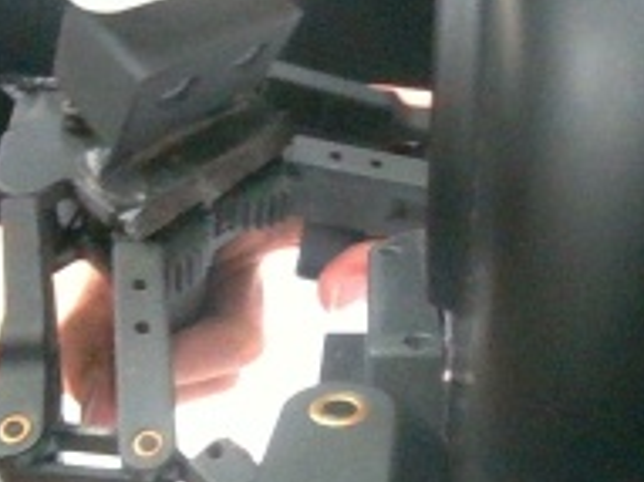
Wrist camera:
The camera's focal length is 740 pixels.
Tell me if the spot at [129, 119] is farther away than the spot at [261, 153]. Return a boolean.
False
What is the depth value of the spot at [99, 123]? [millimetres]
162 mm from the camera.
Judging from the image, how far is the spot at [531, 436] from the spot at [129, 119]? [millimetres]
Looks like 129 mm.
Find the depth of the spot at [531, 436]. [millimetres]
Approximately 52 mm.
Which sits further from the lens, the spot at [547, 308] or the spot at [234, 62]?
Probably the spot at [234, 62].
